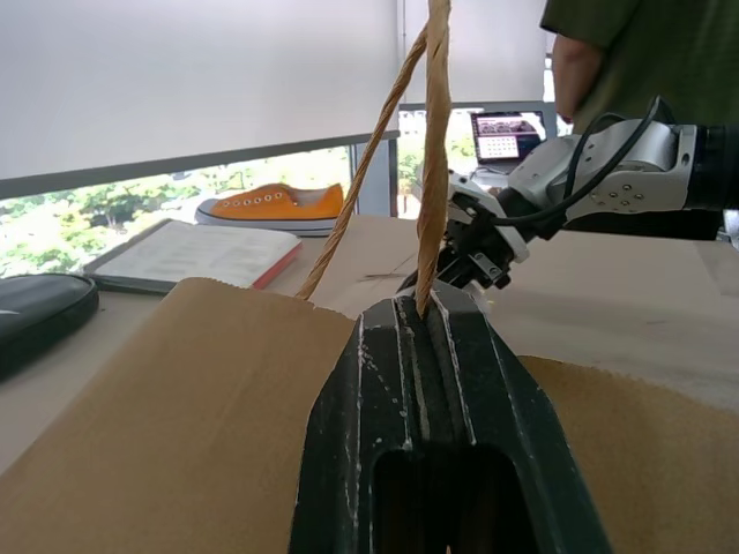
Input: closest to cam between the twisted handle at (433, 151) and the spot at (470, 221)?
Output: the twisted handle at (433, 151)
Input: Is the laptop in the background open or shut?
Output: Open
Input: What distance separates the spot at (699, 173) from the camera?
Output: 287 millimetres
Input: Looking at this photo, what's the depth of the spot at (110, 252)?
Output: 584 millimetres
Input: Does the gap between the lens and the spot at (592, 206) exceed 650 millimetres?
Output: no
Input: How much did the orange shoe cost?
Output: I can't tell the orange shoe's price from the photo.
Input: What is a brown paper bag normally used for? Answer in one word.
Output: Carrying
